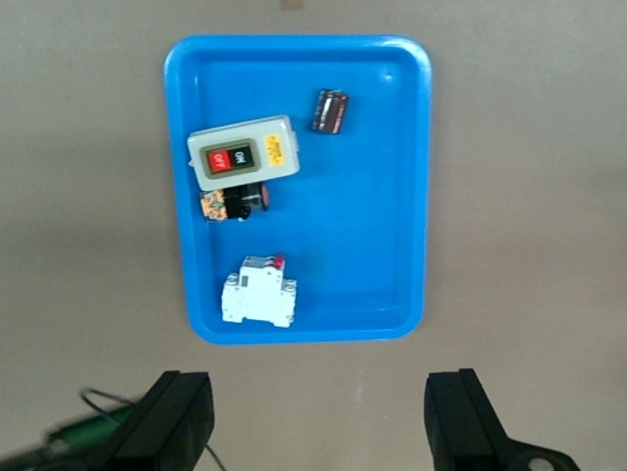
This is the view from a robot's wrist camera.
Relative to my fingertips, how far to the side is the red button near (218, 157)?
A. 12 centimeters right
B. 12 centimeters left
B. 12 centimeters left
Say the depth of the red button near (218, 157).
A. 47 centimeters
B. 92 centimeters
A. 47 centimeters
How far are you from the blue tray near (347, 219)? Measure from the fingertips.
A. 68 centimeters
B. 39 centimeters
B. 39 centimeters
